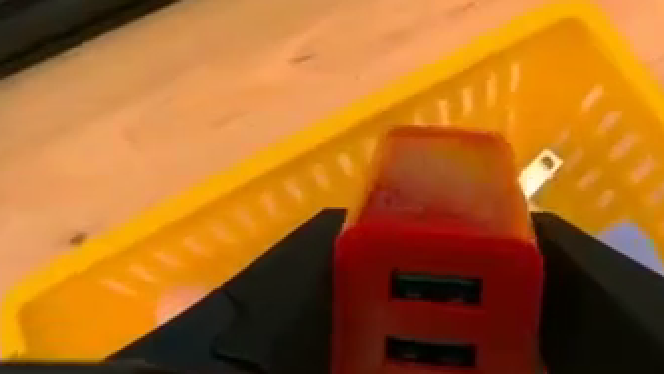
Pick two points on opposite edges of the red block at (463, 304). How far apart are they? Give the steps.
Real size ≈ 2.5 cm
Endpoints: (335, 301), (537, 307)
Size in pixels = sqrt((537 - 335)^2 + (307 - 301)^2) = 202 px
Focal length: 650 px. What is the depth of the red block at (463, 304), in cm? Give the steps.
Depth = focal length * real size / size in pixels = 650 * 2.5 / 202 = 8.0 cm
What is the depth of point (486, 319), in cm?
7.7
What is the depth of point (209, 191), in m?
0.145
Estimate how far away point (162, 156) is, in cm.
21.0
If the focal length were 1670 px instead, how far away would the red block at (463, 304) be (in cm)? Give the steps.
Depth = focal length * real size / size in pixels = 1670 * 2.5 / 202 = 20.7 cm
